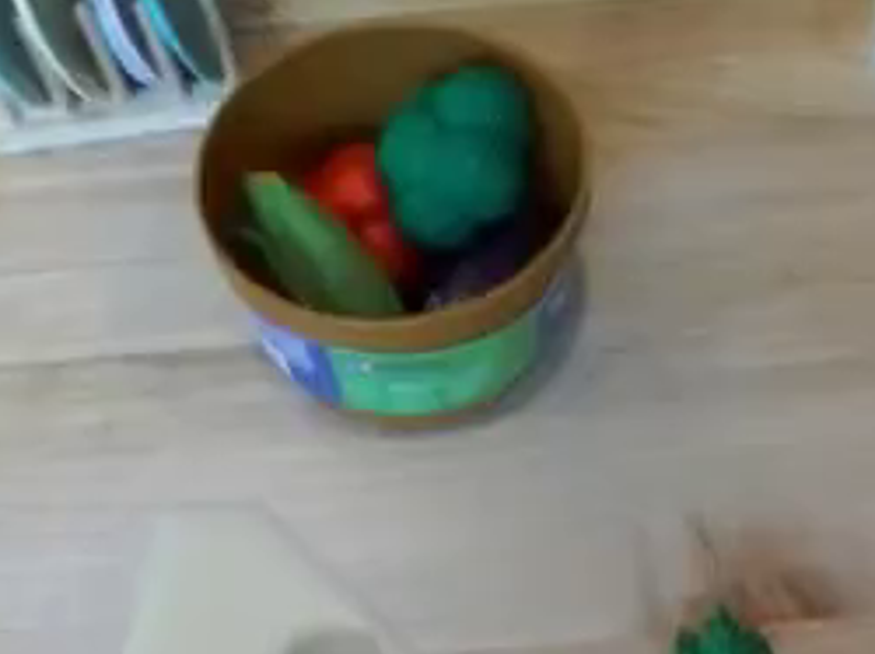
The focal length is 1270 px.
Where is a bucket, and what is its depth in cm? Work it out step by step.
Pixel: (425, 368)
Opposite edges: (392, 26), (392, 421)
Size in pixels = 421 - 26 = 395 px
Actual size ≈ 14.9 cm
Distance = focal length · actual size / size in pixels = 1270 · 14.9 / 395 = 47.9 cm
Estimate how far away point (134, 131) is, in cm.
58.2
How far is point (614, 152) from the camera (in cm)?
56.7
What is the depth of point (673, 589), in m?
0.46
